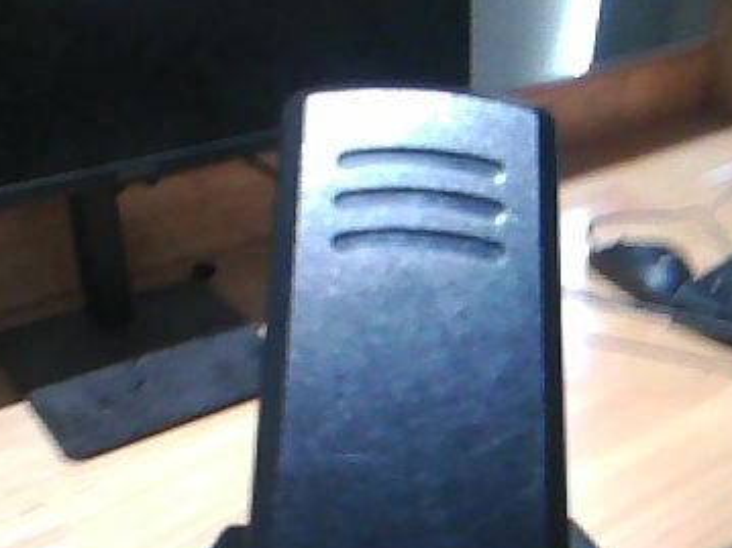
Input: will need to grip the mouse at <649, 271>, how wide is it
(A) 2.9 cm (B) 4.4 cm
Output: B
